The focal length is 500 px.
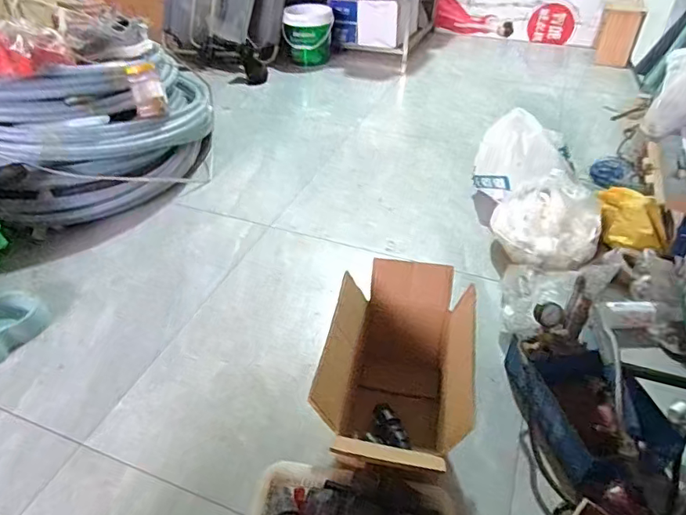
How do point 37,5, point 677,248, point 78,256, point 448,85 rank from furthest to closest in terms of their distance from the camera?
point 448,85
point 37,5
point 78,256
point 677,248

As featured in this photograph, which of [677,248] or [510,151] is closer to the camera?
[677,248]

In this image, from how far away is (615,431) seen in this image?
35.94 inches

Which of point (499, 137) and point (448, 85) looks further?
point (448, 85)

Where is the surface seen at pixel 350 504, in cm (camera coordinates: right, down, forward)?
(1.1, 36.8, 73.6)

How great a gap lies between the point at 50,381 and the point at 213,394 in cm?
37.8

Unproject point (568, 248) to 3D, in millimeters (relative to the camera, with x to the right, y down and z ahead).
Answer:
(592, -25, 1321)

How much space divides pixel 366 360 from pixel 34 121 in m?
1.226

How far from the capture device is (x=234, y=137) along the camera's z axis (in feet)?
7.006

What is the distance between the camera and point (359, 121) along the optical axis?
2305 mm

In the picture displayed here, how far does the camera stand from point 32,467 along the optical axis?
93.1cm

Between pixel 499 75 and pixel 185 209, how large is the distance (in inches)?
74.02

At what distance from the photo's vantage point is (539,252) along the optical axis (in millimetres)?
1327

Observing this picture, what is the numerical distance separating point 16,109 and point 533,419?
1605mm

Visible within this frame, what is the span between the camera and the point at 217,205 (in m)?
1.721

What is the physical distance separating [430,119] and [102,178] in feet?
4.679

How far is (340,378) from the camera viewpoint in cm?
83.3

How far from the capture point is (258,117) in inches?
93.45

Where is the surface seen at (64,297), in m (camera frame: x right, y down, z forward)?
(-0.736, 0.105, 1.295)

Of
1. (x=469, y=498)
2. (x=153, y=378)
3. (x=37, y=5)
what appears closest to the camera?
(x=469, y=498)

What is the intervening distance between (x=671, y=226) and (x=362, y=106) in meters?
1.549

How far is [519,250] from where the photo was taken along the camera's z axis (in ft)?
4.501

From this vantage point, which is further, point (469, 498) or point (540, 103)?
point (540, 103)
